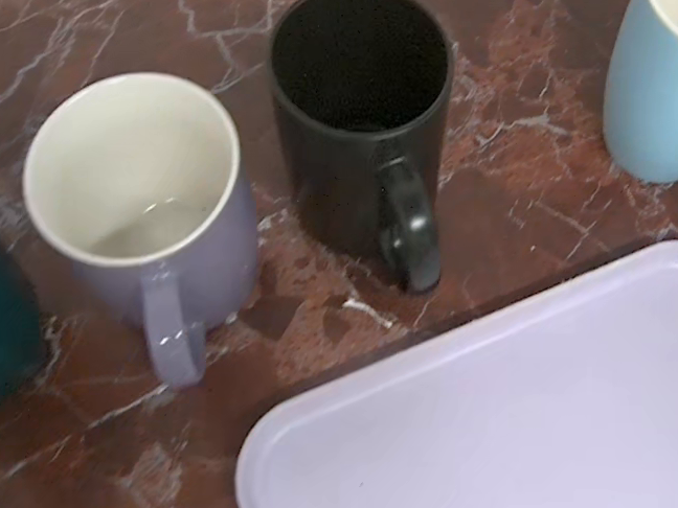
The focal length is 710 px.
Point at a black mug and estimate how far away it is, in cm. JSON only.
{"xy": [361, 65], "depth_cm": 34.6}
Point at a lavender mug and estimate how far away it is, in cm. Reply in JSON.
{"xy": [138, 195], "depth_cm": 35.2}
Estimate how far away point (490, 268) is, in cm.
37.3
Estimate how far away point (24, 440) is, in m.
0.331
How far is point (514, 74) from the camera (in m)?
0.424
